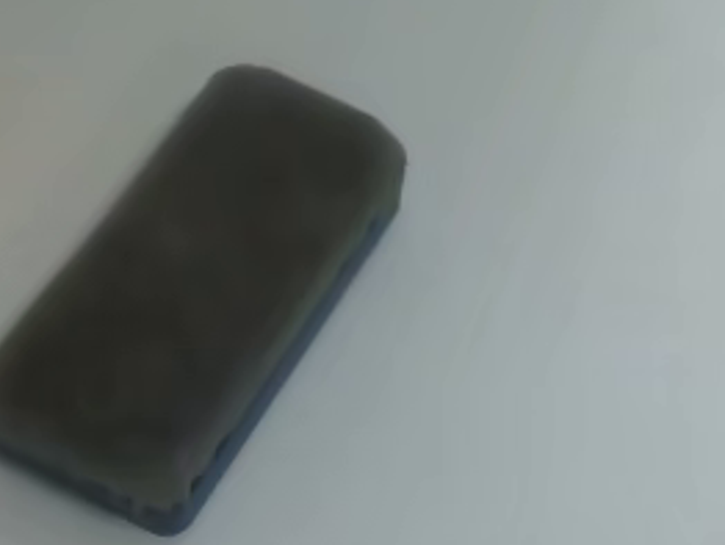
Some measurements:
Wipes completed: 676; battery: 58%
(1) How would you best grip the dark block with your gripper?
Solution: Gently, across its narrower width
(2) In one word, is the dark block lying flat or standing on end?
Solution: Flat
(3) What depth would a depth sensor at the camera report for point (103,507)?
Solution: about 34.3 centimetres
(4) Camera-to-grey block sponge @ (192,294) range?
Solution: about 35.3 centimetres
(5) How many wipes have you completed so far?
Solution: I have completed 676 wipes.
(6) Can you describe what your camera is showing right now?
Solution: I can see a dark, soft-looking block with rounded corners and a blue base, much like a whiteboard eraser. It rests on a plain, pale surface, and the rest of the view is empty. The picture is a little blurry.
